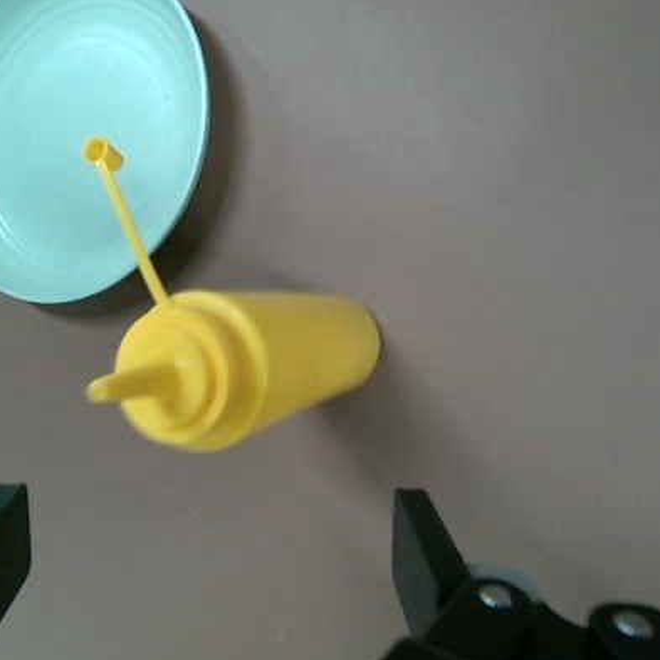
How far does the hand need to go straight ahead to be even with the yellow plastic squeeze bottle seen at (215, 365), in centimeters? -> 2.8 centimeters
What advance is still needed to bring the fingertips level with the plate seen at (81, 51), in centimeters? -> 24.3 centimeters
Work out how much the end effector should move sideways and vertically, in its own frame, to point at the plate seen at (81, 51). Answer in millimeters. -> 93 millimeters to the left / 162 millimeters up
